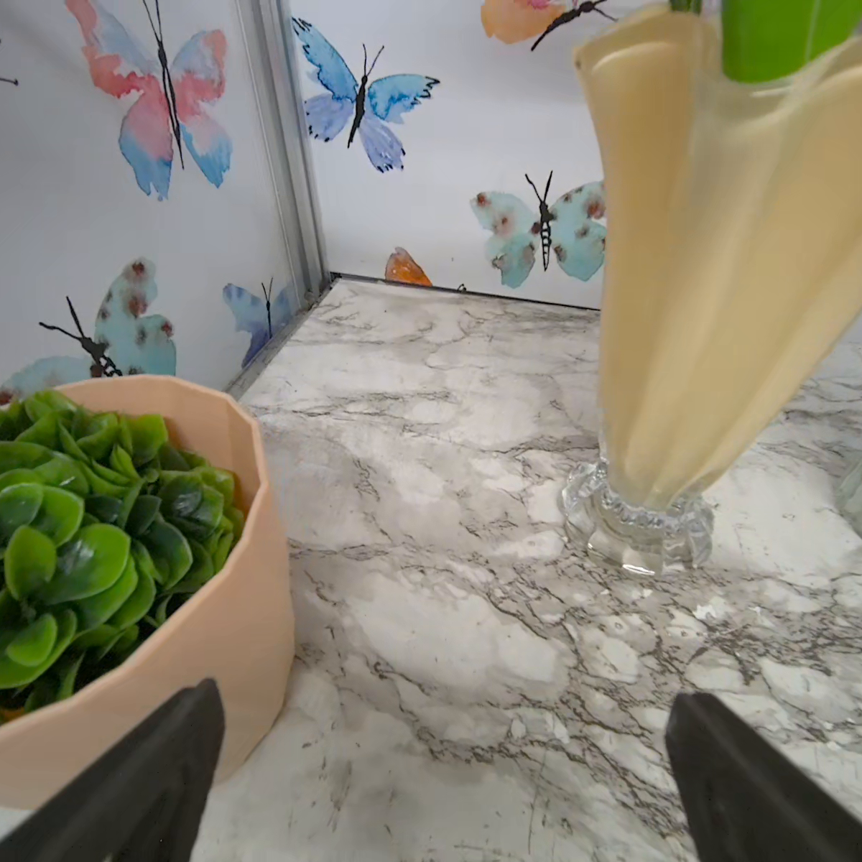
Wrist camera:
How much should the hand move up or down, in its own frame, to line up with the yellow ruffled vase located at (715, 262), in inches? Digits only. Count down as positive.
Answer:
-2.6
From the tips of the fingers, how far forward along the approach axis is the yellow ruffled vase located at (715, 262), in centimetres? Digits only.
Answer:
9.7
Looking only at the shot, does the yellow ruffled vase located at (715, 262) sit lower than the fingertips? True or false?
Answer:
False
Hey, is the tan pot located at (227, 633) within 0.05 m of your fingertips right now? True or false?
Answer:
False
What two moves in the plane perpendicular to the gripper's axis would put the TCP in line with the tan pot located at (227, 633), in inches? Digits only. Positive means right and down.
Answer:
[-2.6, +1.2]
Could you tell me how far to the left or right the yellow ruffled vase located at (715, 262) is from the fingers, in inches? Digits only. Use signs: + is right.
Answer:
+3.4
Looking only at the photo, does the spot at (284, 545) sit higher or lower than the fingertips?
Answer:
Higher
